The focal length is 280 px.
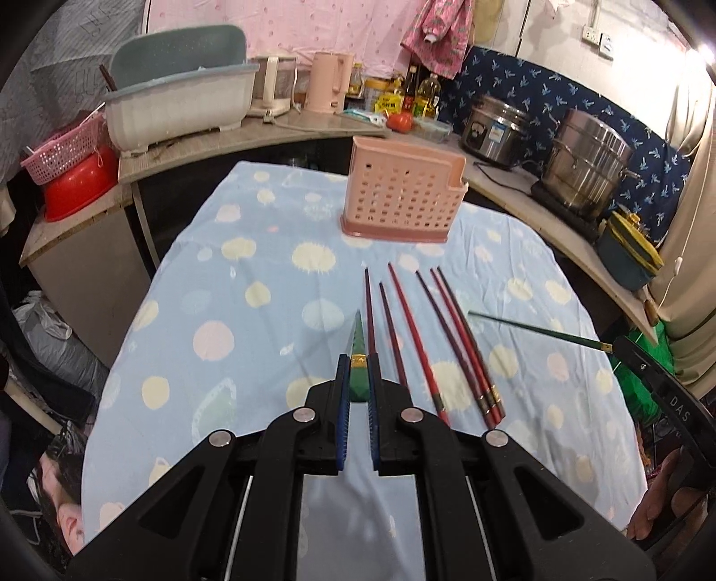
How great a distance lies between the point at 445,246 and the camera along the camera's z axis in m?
0.461

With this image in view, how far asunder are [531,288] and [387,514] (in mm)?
421

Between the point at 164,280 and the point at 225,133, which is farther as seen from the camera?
the point at 225,133

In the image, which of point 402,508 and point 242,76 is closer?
point 402,508

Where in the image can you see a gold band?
(358, 357)

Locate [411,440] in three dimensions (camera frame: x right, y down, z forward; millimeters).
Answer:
(15, 42, 68)

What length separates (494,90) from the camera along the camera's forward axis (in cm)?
92.4

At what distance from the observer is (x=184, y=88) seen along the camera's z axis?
0.398 meters

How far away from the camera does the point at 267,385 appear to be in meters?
0.240

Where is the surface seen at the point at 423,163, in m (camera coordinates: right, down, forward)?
(0.091, -0.178, 0.350)

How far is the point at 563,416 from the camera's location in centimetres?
25.5

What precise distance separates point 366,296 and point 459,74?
1.369m

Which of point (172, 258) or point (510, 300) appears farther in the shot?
point (510, 300)

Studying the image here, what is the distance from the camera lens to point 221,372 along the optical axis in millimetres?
236

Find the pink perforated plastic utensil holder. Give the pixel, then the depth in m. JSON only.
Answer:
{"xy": [402, 197], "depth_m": 0.393}

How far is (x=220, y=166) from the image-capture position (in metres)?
0.557

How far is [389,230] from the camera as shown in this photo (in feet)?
1.428

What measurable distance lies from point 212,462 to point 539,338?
42.4 cm

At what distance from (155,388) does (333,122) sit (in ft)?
2.816
